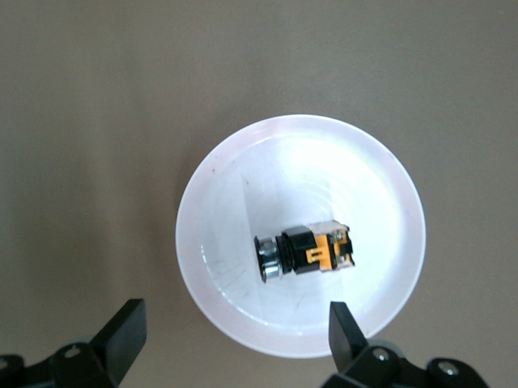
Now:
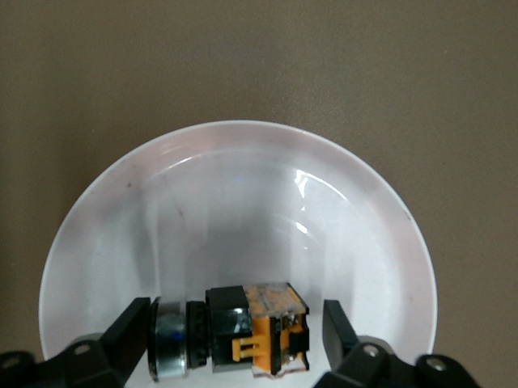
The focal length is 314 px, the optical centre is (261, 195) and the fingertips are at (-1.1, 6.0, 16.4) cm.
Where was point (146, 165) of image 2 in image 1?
[223, 155]
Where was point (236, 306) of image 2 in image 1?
[305, 233]
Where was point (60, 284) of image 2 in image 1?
[184, 236]
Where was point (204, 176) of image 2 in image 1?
[257, 158]
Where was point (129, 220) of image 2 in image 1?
[216, 193]
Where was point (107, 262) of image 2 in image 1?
[207, 221]
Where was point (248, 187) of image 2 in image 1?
[288, 160]
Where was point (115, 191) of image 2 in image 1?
[206, 176]
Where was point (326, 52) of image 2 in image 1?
[321, 62]
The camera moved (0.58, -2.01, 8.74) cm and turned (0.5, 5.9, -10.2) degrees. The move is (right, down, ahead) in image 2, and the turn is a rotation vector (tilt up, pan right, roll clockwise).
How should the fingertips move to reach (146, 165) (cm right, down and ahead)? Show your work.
Match in image 1: (223, 155)
Lens distortion: small
Corrected for the turn = (223, 155) rotated by (-0.5, -5.9, 10.2) degrees = (198, 148)
Disparity in x = 198 - 146 = 52 px
Pixels from centre = 198 - 261 = -63 px
Depth = (focal length * move right - pixels from centre * move ahead) / disparity = (314 * 0.58 - (-63) * 8.74) / 52 = (182.12 - (-550.62)) / 52 = 732.74 / 52 = 14.1 cm
Right of the camera = (x - centre x) * depth / focal length = (146 - 261) * 14.1 / 314 = -5.2 cm
Down from the camera = (y - centre y) * depth / focal length = (165 - 195) * 14.1 / 314 = -1.3 cm
Offset = (right, down, depth) - fingertips = (-5.2, -1.3, 14.1) - (-1.1, 6.0, 16.4) = (-4.1, -7.3, -2.3) cm
Between the fingers? no
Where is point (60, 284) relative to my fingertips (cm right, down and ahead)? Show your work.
Match in image 1: (184, 236)
Lens distortion: small
Corrected for the turn = (184, 236) rotated by (-0.5, -5.9, 10.2) degrees = (142, 222)
Disparity in x = 142 - 60 = 82 px
Pixels from centre = 142 - 261 = -119 px
Depth = (focal length * move right - pixels from centre * move ahead) / disparity = (314 * 0.58 - (-119) * 8.74) / 82 = (182.12 - (-1040.06)) / 82 = 1222.18 / 82 = 14.9 cm
Right of the camera = (x - centre x) * depth / focal length = (60 - 261) * 14.9 / 314 = -9.5 cm
Down from the camera = (y - centre y) * depth / focal length = (284 - 195) * 14.9 / 314 = 4.2 cm
Offset = (right, down, depth) - fingertips = (-9.5, 4.2, 14.9) - (-1.1, 6.0, 16.4) = (-8.4, -1.8, -1.5) cm
Between the fingers? no
